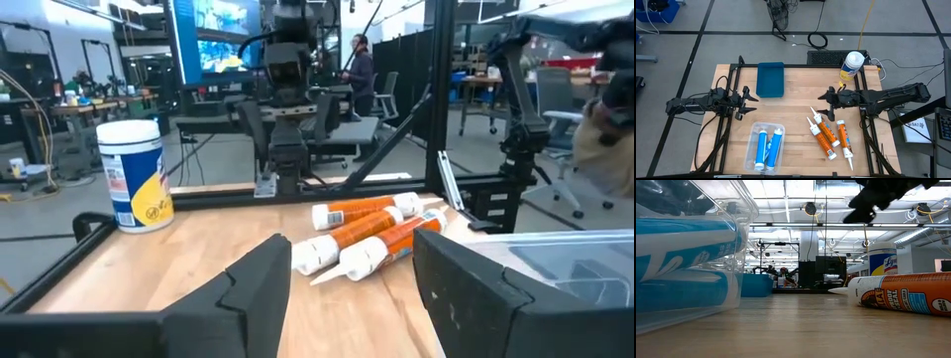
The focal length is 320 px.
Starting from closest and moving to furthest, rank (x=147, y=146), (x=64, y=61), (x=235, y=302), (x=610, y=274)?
1. (x=235, y=302)
2. (x=610, y=274)
3. (x=147, y=146)
4. (x=64, y=61)

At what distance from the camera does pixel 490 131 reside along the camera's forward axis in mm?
5259

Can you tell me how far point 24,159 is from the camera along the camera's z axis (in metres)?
3.735

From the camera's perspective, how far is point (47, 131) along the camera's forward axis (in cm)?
381.2

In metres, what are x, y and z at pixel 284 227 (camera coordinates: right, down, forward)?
(-0.070, 0.091, 0.642)

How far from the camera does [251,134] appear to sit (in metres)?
0.444

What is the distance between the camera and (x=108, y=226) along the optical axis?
633mm

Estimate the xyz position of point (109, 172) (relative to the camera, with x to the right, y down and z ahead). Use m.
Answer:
(-0.396, -0.018, 0.600)

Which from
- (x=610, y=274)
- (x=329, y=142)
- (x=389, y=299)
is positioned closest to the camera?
(x=610, y=274)

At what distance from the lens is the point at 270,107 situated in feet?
1.523

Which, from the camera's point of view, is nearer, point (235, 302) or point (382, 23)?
point (235, 302)

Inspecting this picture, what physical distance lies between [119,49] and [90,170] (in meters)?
2.273

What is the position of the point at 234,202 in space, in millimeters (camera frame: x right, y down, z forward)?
(-199, 47, 749)

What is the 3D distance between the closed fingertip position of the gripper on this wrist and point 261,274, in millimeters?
44

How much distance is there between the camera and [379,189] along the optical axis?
2.580 feet

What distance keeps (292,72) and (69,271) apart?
0.475 metres

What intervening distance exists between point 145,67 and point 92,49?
2.388ft

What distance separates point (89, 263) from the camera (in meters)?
0.536

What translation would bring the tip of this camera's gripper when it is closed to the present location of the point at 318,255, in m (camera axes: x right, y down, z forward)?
(-0.012, 0.091, 0.373)

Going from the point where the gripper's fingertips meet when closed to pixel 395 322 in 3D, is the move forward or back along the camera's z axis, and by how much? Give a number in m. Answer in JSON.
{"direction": "forward", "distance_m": 0.281}

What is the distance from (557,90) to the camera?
276.4 cm

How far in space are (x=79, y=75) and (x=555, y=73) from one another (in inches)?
225.88

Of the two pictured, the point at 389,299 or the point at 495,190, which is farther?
the point at 495,190

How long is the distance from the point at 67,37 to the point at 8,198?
8.570 feet

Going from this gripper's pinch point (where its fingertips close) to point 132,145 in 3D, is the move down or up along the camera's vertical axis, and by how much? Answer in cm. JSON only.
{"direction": "up", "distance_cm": 8.6}

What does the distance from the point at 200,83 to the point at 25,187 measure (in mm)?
3530

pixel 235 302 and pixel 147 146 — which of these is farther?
pixel 147 146
